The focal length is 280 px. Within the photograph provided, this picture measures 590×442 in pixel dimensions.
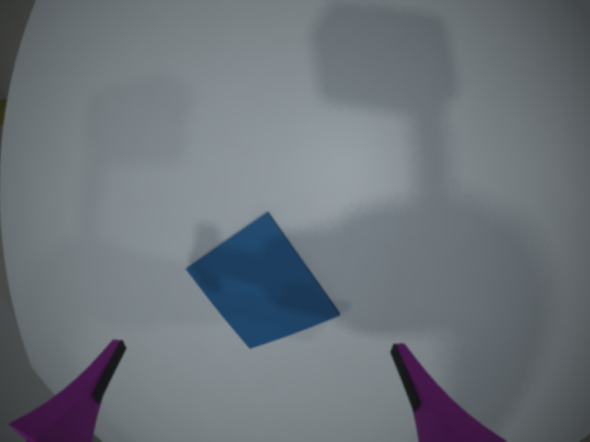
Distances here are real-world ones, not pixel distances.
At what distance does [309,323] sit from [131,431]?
45.2 cm

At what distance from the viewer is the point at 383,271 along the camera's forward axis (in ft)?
0.404

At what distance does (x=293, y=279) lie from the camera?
0.437 ft

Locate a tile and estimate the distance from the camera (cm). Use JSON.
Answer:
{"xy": [262, 284], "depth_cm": 13.9}

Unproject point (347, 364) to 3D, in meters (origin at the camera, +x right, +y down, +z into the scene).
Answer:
(0.032, 0.083, 0.145)

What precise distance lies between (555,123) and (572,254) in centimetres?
6.8

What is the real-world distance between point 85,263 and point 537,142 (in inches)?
12.15

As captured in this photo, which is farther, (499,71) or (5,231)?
(5,231)

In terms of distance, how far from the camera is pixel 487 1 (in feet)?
0.239

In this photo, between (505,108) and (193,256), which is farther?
(193,256)

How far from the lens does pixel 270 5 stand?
97 millimetres

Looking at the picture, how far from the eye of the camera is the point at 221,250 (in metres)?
0.139

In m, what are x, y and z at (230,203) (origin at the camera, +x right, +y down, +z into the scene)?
(-0.031, -0.008, 0.131)

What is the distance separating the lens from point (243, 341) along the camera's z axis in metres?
0.156

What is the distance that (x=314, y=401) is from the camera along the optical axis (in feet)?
0.534

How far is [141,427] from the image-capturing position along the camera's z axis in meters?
0.286

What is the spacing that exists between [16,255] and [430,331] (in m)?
0.472

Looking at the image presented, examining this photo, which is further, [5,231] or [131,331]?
[5,231]
